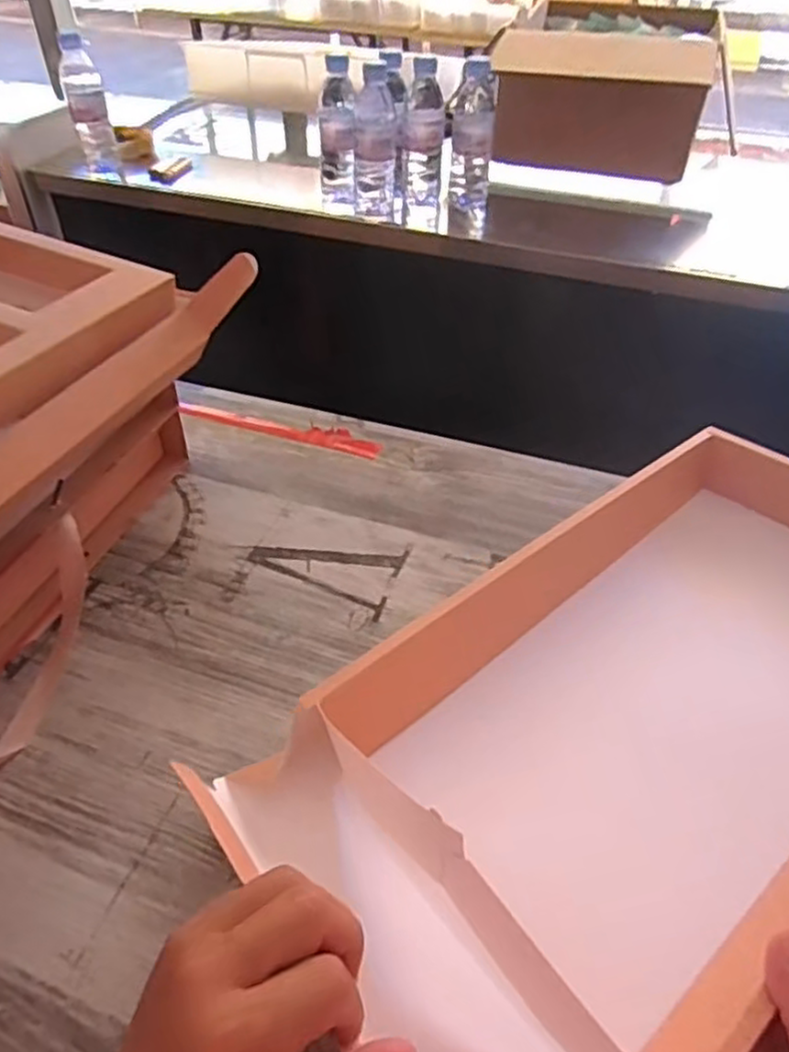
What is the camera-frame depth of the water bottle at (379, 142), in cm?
98.6
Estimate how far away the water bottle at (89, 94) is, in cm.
109.5
